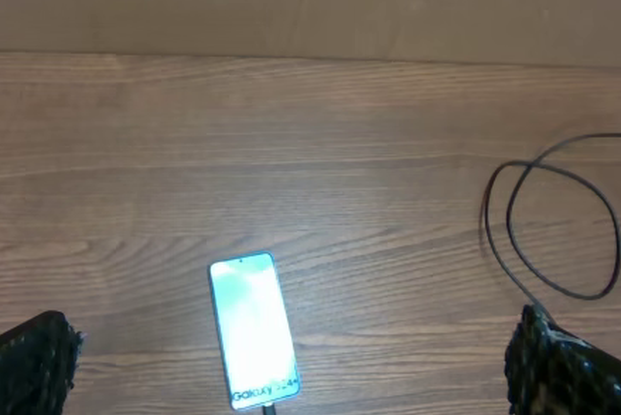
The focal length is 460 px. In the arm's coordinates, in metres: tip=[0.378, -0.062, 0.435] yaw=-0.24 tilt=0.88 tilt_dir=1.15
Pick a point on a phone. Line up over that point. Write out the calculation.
Phone: at (251, 317)
Where the gripper would land: (212, 364)
Error right in the picture ≈ 0.039 m
Error up in the picture ≈ 0.049 m
Picture right, in the arm's axes = (cos(yaw), sin(yaw)) = (cos(-0.24), sin(-0.24)) = (0.971, -0.238)
Picture up, in the arm's axes = (-sin(yaw), cos(yaw)) = (0.238, 0.971)
Move = error right * picture right + error up * picture up = 0.039 * (0.971, -0.238) + 0.049 * (0.238, 0.971) = (0.050, 0.038) m
Target = tip + move = (0.378, -0.062) + (0.050, 0.038) = (0.428, -0.024) m
Length of the move = sqrt(0.050^2 + 0.038^2) = 0.063 m
Lined up before moving (within 0.02 m)? 0.063 >= 0.02, so no
